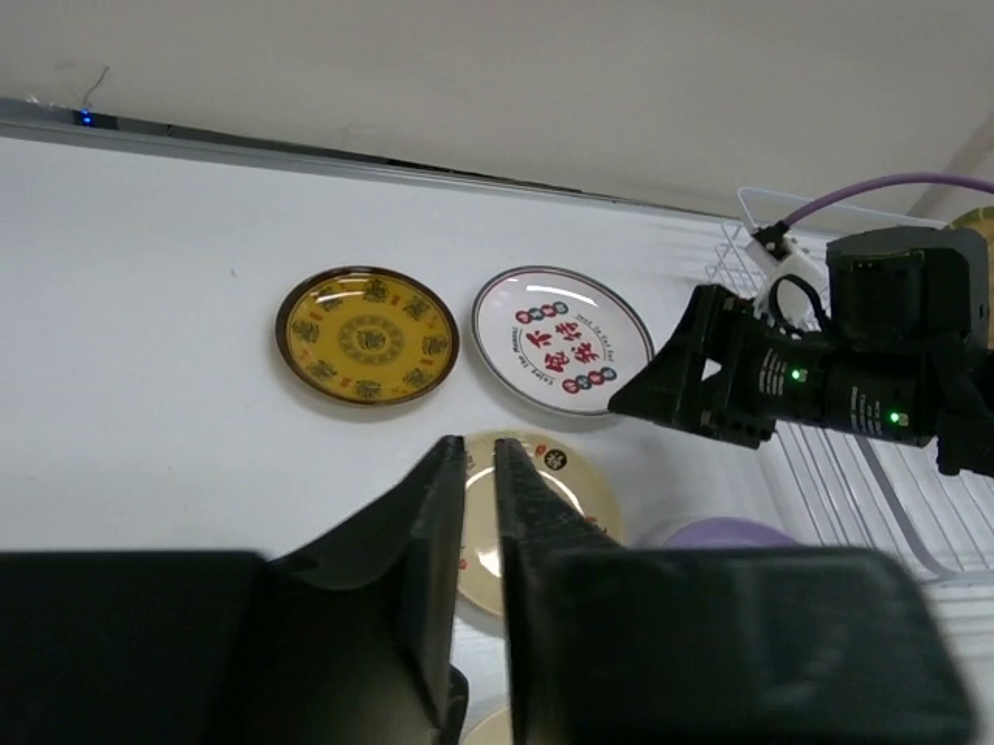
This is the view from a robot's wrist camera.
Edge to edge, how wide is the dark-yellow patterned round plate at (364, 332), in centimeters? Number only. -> 14.4
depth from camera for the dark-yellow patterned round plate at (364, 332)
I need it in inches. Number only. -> 19.8
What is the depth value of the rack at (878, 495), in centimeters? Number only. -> 56.4
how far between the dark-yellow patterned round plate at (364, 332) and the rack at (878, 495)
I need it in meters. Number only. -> 0.493
